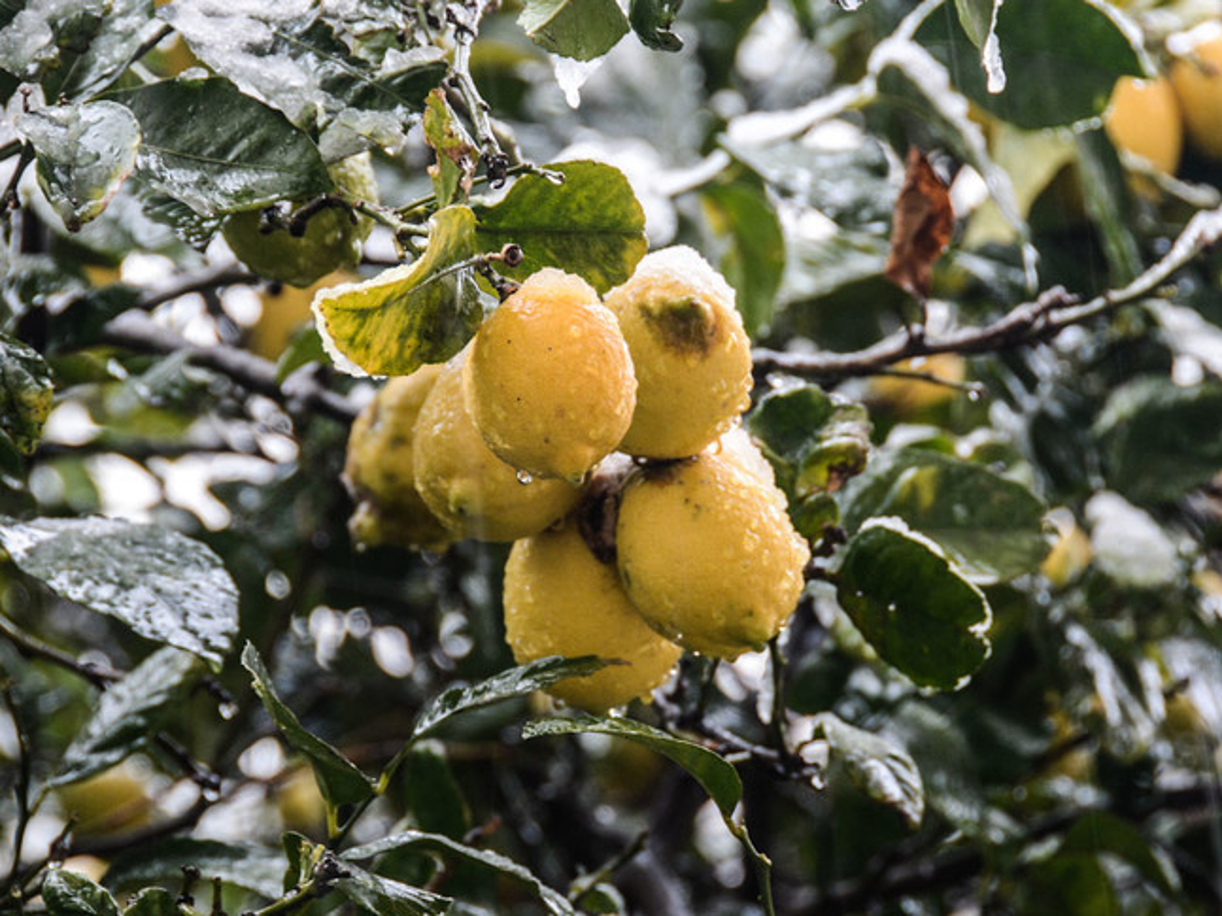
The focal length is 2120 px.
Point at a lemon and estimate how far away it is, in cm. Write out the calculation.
Pixel: (709, 554)
Edges: (654, 467), (765, 643)
Size in the image = √((765 − 654)² + (643 − 467)²) = 208 px
Physical size ≈ 7.3 cm
Depth = focal length × physical size ÷ size in the image = 2120 × 7.3 ÷ 208 = 74.4 cm
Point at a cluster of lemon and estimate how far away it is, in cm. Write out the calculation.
Pixel: (558, 480)
Edges: (459, 356), (777, 631)
Size in the image = √((777 − 459)² + (631 − 356)²) = 420 px
Physical size ≈ 14.7 cm
Depth = focal length × physical size ÷ size in the image = 2120 × 14.7 ÷ 420 = 74.2 cm
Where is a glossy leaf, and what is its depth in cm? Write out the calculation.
Pixel: (221, 148)
Edges: (116, 99), (331, 187)
Size in the image = √((331 − 116)² + (187 − 99)²) = 232 px
Physical size ≈ 8.0 cm
Depth = focal length × physical size ÷ size in the image = 2120 × 8.0 ÷ 232 = 73.1 cm
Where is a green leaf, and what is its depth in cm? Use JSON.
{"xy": [509, 873], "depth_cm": 72.3}
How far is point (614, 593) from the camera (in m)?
0.771
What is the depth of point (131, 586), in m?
0.773
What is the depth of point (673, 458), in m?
0.755
